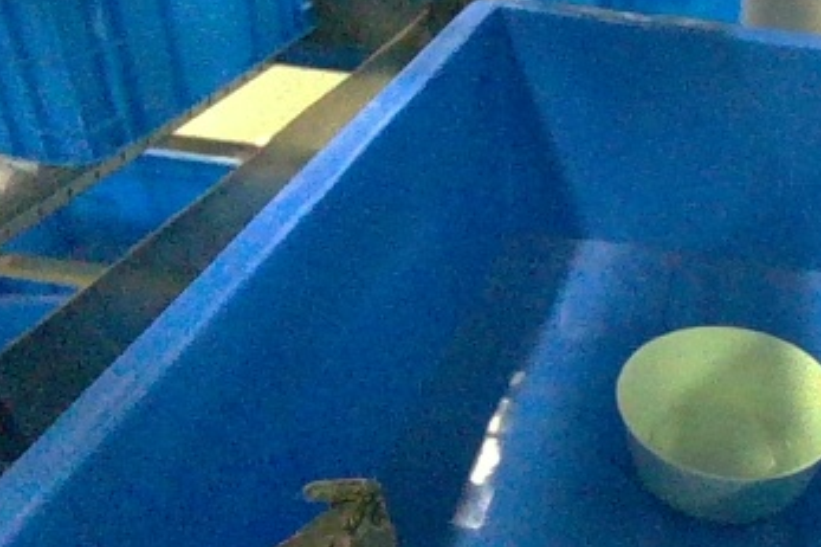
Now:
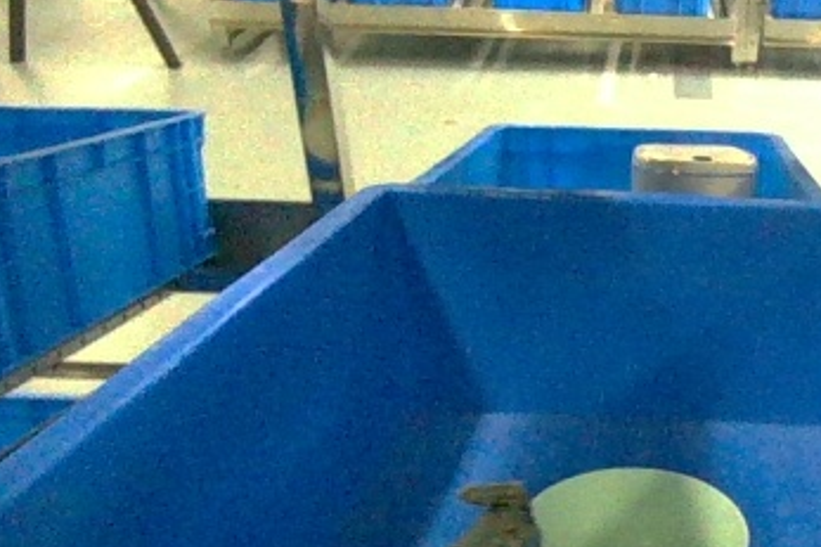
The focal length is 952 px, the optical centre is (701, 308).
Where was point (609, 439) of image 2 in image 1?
[704, 279]
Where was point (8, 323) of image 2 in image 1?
[121, 101]
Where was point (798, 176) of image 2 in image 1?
out of view
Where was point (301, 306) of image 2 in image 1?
[416, 143]
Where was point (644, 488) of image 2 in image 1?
[739, 351]
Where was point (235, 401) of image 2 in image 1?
[356, 248]
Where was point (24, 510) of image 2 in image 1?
[177, 379]
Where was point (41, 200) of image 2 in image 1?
out of view
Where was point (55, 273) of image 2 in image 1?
[163, 51]
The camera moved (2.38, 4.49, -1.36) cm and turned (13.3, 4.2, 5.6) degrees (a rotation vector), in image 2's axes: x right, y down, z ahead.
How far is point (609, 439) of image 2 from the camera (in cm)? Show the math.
In image 1: (704, 279)
Lens distortion: small
Without the rotation = (704, 279) rotated by (-13.3, -4.2, -5.6) degrees = (641, 506)
Parallax in y = 506 - 439 = 67 px
Pixels from centre = 506 - 308 = 198 px
Depth = (focal length * move down - pixels from centre * move ahead) / parallax = (952 * 4.49 - 198 * (-1.36)) / 67 = (4274.48 - (-269.28)) / 67 = 4543.76 / 67 = 67.8 cm
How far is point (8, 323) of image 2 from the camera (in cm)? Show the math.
In image 1: (121, 101)
Lens distortion: too large to triangulate
Depth by eye ≈ 74.2 cm
